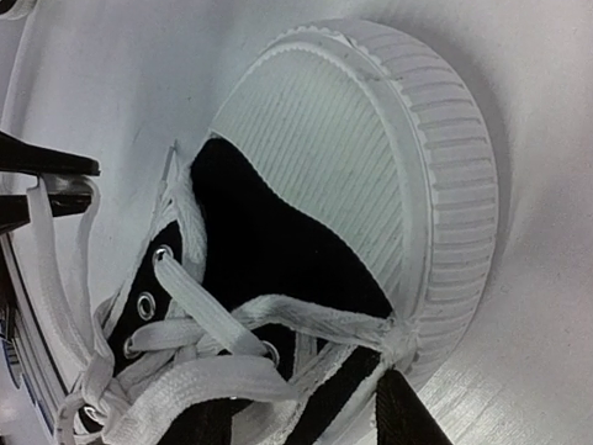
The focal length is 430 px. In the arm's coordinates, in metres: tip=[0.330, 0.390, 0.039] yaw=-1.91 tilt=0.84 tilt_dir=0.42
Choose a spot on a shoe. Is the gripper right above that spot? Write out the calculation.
Shoe: at (308, 273)
Going straight down, the gripper lands at: (313, 387)
Error right in the image ≈ 0.000 m
Error up in the image ≈ 0.028 m
Image right, in the arm's axes = (cos(yaw), sin(yaw)) = (cos(-1.91), sin(-1.91)) = (-0.333, -0.943)
Image up, in the arm's axes = (-sin(yaw), cos(yaw)) = (0.943, -0.333)
Move = error right * image right + error up * image up = 0.000 * (-0.333, -0.943) + 0.028 * (0.943, -0.333) = (0.026, -0.009) m
New position = tip + move = (0.330, 0.390) + (0.026, -0.009) = (0.356, 0.381) m
Length of the move = sqrt(0.026^2 + (-0.009)^2) = 0.028 m
Lined up (within 0.02 m)? 0.028 >= 0.02, so no
